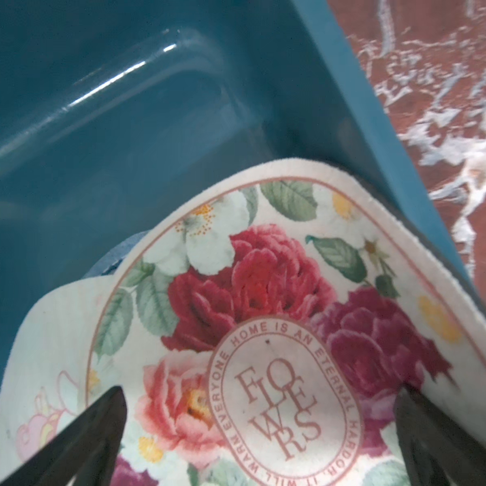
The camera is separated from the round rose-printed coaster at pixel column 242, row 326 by ten centimetres.
